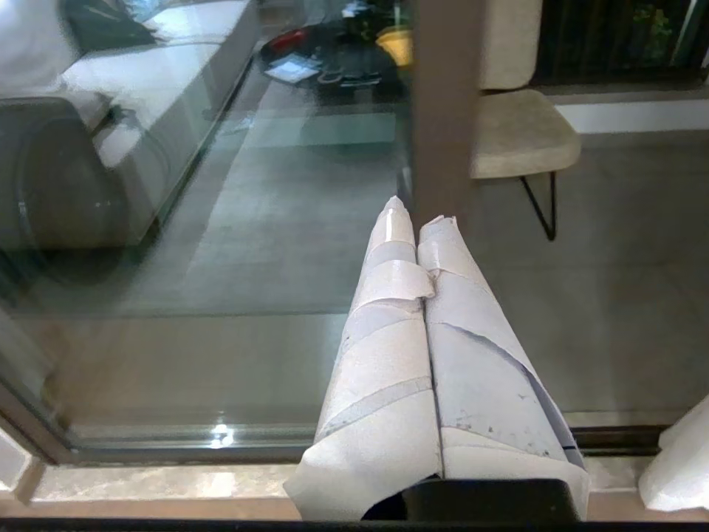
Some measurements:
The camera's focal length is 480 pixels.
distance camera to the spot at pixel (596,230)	1.80 m.
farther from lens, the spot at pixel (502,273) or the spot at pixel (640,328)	The spot at pixel (502,273).
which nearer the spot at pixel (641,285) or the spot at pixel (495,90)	The spot at pixel (641,285).
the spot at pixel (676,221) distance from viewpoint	1.78 m.
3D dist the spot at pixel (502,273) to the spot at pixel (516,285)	0.08 m.
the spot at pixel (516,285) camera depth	1.65 m.
